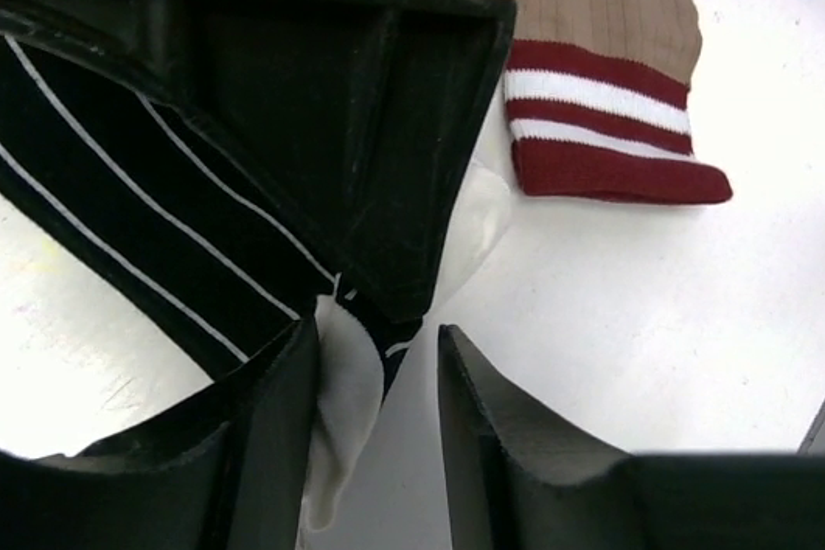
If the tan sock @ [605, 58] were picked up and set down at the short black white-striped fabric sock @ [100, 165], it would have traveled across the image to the left.
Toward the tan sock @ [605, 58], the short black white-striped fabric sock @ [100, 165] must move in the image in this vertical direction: up.
